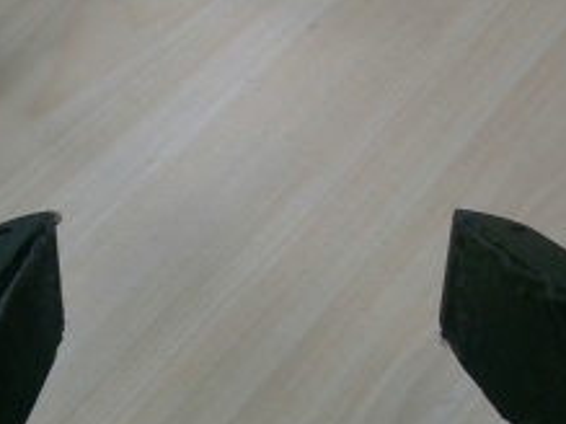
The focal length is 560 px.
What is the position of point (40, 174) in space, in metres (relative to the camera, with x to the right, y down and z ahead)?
(-0.093, -0.014, 0.205)

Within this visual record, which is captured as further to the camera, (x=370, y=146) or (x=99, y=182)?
(x=370, y=146)

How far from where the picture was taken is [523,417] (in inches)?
3.26

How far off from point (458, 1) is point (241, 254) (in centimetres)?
15.0

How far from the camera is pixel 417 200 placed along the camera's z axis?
225 mm

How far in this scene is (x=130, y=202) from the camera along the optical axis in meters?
0.207

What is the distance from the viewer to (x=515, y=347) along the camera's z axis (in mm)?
84

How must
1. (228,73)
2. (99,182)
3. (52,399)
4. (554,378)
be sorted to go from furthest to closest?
(228,73), (99,182), (52,399), (554,378)

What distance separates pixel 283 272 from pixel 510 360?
0.419ft

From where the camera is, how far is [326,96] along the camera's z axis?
23.2cm

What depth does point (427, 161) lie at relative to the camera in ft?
0.757

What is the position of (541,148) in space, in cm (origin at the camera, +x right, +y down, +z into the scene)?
(10.3, -2.6, 24.0)

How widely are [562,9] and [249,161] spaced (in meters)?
0.158

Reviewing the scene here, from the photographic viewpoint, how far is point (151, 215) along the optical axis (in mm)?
207

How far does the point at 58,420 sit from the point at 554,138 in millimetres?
219

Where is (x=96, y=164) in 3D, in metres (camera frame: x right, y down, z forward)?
(-0.072, -0.019, 0.209)

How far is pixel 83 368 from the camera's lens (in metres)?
0.188

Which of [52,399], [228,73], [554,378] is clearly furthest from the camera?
[228,73]

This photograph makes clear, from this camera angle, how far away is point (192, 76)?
0.742ft

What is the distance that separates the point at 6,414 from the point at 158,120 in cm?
16.0

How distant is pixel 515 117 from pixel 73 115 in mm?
179

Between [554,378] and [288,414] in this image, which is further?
[288,414]

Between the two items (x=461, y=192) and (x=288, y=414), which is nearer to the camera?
(x=288, y=414)
